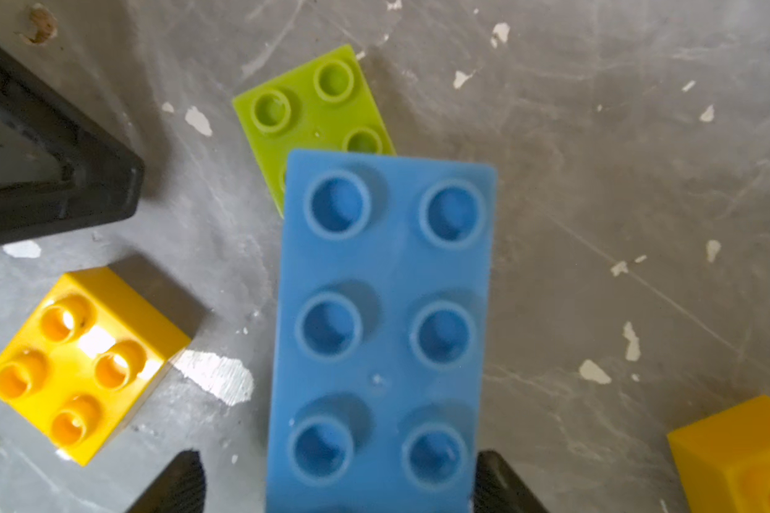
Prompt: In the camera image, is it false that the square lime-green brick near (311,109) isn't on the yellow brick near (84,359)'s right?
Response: yes

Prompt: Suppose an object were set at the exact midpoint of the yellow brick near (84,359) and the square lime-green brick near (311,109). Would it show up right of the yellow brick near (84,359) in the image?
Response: yes

